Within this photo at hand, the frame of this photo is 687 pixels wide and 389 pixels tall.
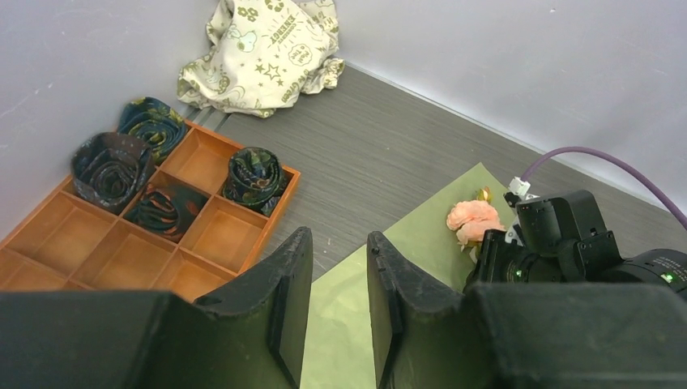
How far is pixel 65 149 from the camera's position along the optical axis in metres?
0.42

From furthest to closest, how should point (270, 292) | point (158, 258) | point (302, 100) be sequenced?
point (302, 100), point (158, 258), point (270, 292)

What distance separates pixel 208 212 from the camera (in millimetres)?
478

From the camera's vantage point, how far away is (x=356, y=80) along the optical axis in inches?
27.31

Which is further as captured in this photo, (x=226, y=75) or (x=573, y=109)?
(x=573, y=109)

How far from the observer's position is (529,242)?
37.0cm

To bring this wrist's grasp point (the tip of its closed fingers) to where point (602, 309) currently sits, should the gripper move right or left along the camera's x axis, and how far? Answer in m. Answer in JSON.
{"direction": "right", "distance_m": 0.027}

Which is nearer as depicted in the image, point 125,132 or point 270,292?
point 270,292

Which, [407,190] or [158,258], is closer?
[158,258]

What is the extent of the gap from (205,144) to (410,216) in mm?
344

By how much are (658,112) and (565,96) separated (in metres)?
0.14

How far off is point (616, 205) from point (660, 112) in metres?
0.19

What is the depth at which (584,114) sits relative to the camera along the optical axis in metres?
0.64

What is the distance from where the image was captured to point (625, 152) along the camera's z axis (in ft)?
2.18

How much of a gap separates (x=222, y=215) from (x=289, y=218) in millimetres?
97

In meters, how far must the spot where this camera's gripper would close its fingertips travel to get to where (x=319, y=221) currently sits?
0.39

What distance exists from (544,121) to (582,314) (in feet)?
2.49

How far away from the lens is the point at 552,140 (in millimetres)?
702

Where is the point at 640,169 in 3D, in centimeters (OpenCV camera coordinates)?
(58.4, -5.3, 68.1)

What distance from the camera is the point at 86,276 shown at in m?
0.41

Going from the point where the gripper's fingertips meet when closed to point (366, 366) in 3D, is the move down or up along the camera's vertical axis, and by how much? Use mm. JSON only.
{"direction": "down", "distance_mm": 203}

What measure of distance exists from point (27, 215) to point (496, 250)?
573 mm

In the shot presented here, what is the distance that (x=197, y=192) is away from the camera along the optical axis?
0.47 m

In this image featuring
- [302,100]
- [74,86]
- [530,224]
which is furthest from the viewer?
[302,100]

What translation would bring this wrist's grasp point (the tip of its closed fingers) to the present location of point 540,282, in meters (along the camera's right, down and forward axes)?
(0.215, 0.074, 0.225)

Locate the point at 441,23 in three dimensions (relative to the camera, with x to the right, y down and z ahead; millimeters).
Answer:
(170, -299, 600)

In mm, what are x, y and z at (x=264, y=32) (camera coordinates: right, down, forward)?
(-127, -263, 560)
